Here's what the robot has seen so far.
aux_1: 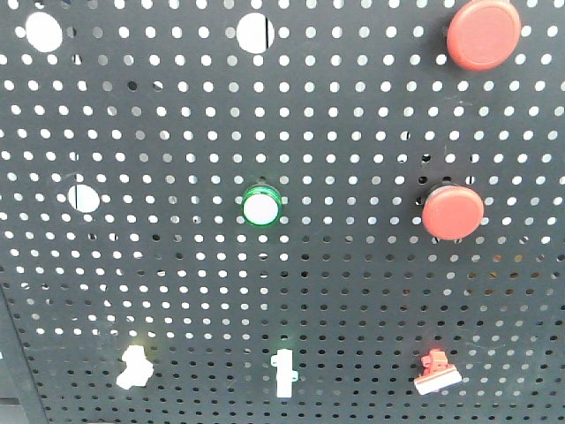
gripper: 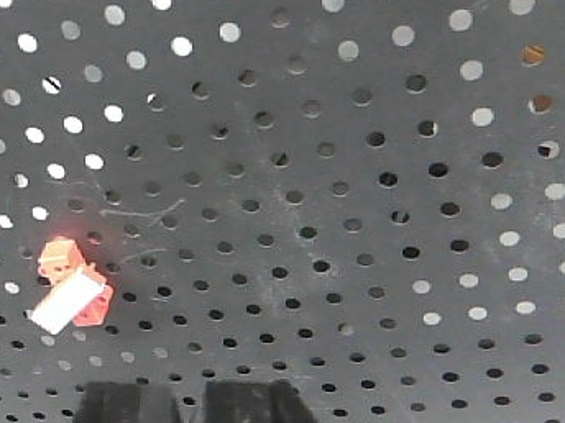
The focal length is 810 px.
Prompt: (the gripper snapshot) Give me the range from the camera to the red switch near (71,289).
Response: about 12.0 inches

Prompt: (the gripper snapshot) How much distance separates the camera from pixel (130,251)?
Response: about 12.2 inches

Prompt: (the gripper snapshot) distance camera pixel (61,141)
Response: about 11.1 inches

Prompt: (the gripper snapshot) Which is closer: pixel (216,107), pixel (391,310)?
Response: pixel (216,107)

